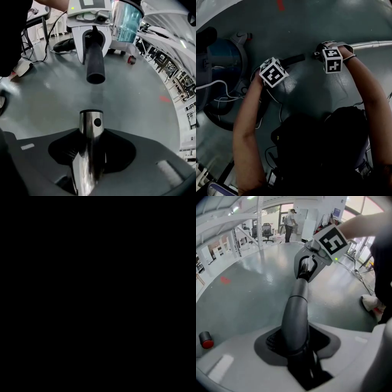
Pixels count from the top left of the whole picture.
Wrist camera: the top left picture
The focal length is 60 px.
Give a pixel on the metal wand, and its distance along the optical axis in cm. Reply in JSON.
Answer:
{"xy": [90, 126], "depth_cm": 7.9}

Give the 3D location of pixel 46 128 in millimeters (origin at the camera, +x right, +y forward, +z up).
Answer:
(-109, 88, -67)

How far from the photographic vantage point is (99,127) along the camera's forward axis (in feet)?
0.27

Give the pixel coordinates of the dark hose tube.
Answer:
(95, 63)

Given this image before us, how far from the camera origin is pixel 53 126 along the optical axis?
94mm

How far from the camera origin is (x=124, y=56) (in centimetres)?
34.7

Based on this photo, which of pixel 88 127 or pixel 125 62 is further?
pixel 125 62

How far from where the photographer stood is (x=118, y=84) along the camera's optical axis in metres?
0.19

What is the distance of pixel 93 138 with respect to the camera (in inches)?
2.99

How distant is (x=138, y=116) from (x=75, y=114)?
0.539ft

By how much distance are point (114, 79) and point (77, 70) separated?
5.38 inches

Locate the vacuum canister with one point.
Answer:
(127, 19)

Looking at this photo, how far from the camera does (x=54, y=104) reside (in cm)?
11.9

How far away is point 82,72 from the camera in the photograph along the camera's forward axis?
0.626 feet

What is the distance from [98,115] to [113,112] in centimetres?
5.9

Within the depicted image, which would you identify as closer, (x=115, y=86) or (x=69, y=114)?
(x=69, y=114)

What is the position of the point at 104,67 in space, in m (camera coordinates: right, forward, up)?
(0.029, 0.225, 0.127)

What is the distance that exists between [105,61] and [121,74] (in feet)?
0.35

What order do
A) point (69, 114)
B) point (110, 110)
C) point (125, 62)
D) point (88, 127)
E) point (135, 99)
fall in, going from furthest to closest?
1. point (125, 62)
2. point (135, 99)
3. point (110, 110)
4. point (69, 114)
5. point (88, 127)

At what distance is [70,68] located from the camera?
0.639 ft
